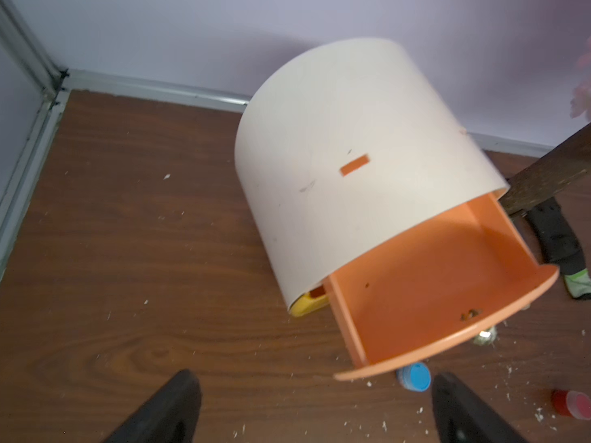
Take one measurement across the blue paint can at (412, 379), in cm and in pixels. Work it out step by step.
Actual span ≈ 4.1 cm
Opposite edges: (401, 383), (430, 373)
Span in pixels = √((430 − 401)² + (383 − 373)²) = 31 px
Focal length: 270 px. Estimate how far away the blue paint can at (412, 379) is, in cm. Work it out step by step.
Distance = focal length × actual span ÷ span in pixels = 270 × 4.1 ÷ 31 = 35.7 cm
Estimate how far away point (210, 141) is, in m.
0.462
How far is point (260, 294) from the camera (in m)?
0.386
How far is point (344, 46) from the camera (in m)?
0.238
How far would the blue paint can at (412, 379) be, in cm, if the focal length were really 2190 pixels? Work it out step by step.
Distance = focal length × actual span ÷ span in pixels = 2190 × 4.1 ÷ 31 = 289.6 cm
